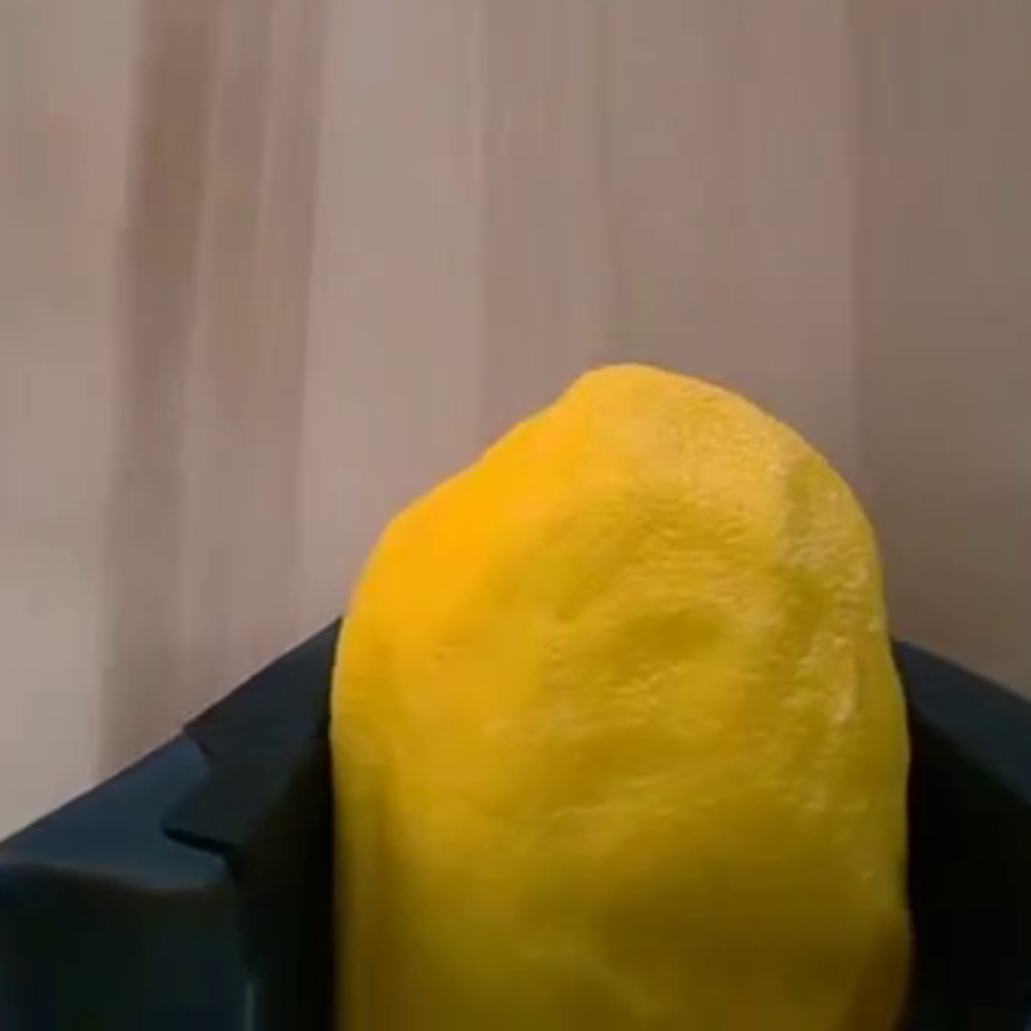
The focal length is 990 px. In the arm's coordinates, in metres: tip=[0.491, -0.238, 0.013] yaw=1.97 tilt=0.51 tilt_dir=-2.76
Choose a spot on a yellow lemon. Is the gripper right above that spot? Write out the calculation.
Yellow lemon: at (621, 743)
Spot straight below the gripper: (582, 665)
Offset right in the picture ≈ -0.001 m
Offset up in the picture ≈ -0.005 m
Picture right, in the arm's axes = (cos(yaw), sin(yaw)) = (cos(1.97), sin(1.97)) = (-0.389, 0.921)
Picture up, in the arm's axes = (-sin(yaw), cos(yaw)) = (-0.921, -0.389)
Move = offset right · picture right + offset up · picture up = -0.001 · (-0.389, 0.921) + (-0.005) · (-0.921, -0.389) = (0.005, 0.001) m
Goal = tip + move = (0.491, -0.238) + (0.005, 0.001) = (0.496, -0.237) m
Length of the move = √(0.005² + 0.001²) = 0.005 m
Lined up (within 0.02 m)? 0.005 < 0.02, so yes
